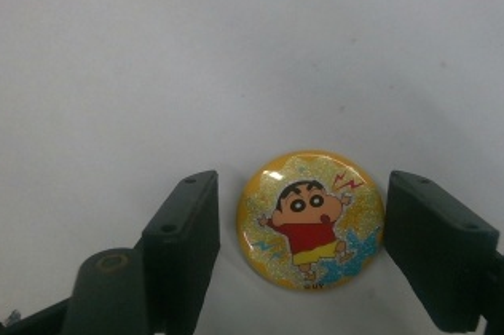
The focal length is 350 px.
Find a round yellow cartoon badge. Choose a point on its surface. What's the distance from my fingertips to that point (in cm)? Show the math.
Where the fingertips would meet: at (293, 194), depth: about 11.2 cm
Round yellow cartoon badge: at (310, 217), depth: about 10.0 cm
Forward = object depth - fingertip depth = 10.0 - 11.2 = -1.2 cm
Right of the fingertips: about 0.4 cm
Down from the fingertips: about 0.6 cm
Distance = sqrt(forward^2 + right^2 + down^2) = sqrt((-1.2)^2 + 0.4^2 + 0.6^2) = 1.4 cm
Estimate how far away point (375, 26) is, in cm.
11.1
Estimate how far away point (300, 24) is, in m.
0.11
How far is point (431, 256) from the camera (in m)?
0.07
